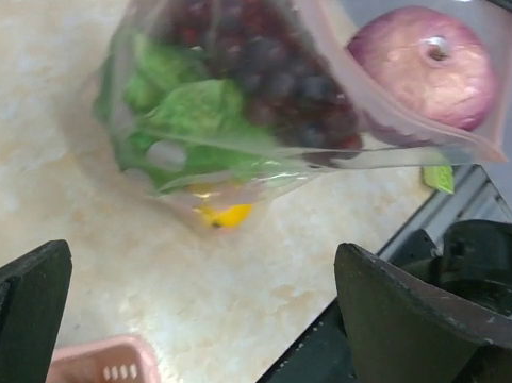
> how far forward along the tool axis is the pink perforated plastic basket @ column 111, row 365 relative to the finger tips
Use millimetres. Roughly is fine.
Something like 31 mm.
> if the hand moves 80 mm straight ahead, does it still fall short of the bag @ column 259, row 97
Yes.
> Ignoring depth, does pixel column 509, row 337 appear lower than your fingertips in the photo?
Yes.
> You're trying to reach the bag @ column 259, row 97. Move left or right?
Easy: right.
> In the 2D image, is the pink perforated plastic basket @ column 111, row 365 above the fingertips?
No.
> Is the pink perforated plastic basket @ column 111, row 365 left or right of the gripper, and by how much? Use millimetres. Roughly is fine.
Something like 59 mm to the left.
